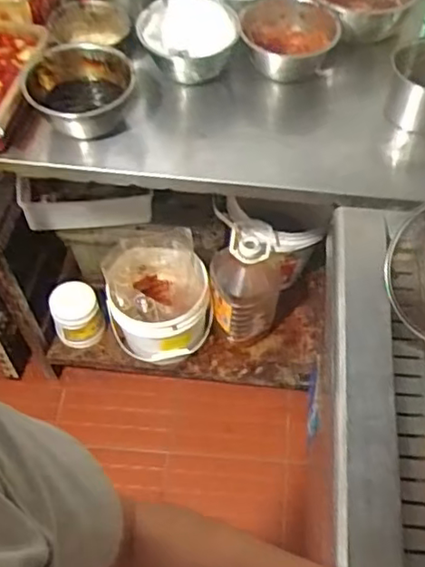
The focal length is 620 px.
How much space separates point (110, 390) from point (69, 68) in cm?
93.3

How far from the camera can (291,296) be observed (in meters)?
1.827

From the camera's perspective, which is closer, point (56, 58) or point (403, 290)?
point (403, 290)

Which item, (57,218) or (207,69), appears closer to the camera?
(207,69)

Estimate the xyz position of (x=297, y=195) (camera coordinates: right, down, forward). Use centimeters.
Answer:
(13.9, -14.0, 101.3)

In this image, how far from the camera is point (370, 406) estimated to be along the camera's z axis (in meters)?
0.763

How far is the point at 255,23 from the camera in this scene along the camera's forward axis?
3.906 feet

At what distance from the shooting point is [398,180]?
110.4 cm

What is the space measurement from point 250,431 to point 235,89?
34.47 inches

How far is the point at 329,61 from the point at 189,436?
3.239 feet

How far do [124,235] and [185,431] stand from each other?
0.549 meters

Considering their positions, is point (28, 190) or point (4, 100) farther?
point (28, 190)

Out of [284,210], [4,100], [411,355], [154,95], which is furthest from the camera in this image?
[284,210]

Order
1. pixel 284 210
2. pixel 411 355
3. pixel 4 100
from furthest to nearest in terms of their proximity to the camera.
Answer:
1. pixel 284 210
2. pixel 4 100
3. pixel 411 355

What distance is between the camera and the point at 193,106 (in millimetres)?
1150

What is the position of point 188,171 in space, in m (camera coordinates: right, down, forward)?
(-0.038, -0.178, 1.028)

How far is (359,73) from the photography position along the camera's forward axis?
3.984ft

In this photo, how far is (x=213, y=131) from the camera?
3.707 ft

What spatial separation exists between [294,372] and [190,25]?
0.849 meters

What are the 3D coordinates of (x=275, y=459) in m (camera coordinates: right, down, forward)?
(0.166, 0.460, 1.576)

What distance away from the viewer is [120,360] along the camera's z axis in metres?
1.619

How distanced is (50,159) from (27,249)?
2.460ft

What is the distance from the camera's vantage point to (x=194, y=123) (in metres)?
1.143
